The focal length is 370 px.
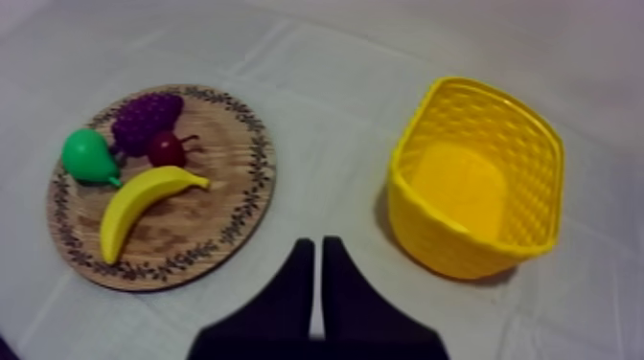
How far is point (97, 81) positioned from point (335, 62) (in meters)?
0.398

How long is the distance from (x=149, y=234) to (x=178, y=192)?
0.060m

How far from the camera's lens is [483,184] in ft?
1.511

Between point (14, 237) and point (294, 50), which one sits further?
point (294, 50)

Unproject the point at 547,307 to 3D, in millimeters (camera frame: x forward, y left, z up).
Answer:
(372, -256, -151)

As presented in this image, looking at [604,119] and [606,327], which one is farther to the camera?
[604,119]

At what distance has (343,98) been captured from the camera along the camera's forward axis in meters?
0.528

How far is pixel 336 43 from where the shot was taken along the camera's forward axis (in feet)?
1.991

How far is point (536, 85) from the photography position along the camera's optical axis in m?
0.574

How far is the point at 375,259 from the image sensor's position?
39.0 centimetres

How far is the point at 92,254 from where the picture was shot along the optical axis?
13.44 inches

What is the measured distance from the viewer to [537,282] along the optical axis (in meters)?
0.390

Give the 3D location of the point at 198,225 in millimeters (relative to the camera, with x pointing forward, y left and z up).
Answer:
(383, 145, -48)

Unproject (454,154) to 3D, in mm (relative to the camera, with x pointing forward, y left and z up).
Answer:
(482, -164, 36)

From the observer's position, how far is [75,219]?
364 millimetres

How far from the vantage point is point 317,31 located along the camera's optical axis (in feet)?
2.044

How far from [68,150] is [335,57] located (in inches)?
16.55

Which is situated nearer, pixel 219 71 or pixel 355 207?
pixel 355 207

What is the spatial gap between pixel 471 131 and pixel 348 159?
16.9 cm

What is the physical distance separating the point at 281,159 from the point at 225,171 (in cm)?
7.0

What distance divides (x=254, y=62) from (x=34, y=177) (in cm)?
37.8
